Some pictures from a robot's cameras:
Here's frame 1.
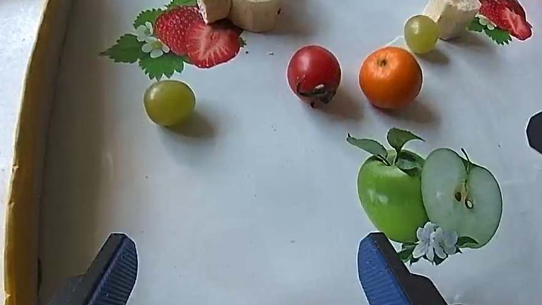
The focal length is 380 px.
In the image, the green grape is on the left.
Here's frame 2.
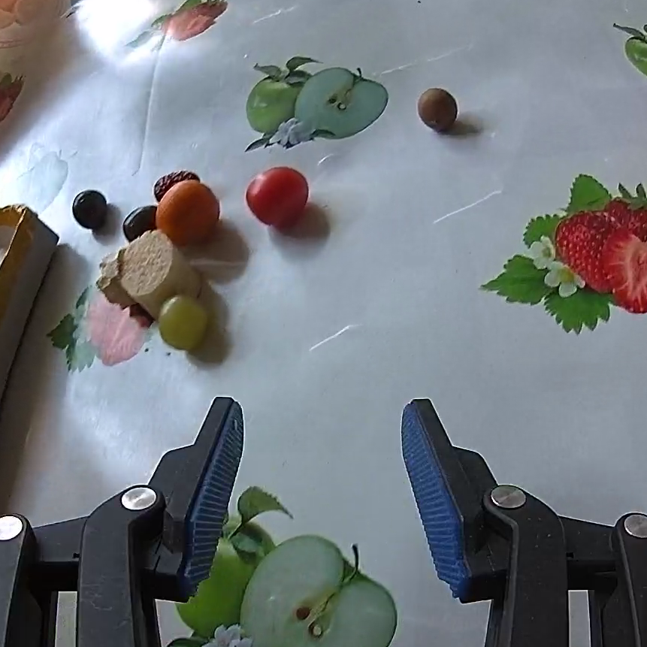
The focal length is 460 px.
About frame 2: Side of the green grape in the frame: left.
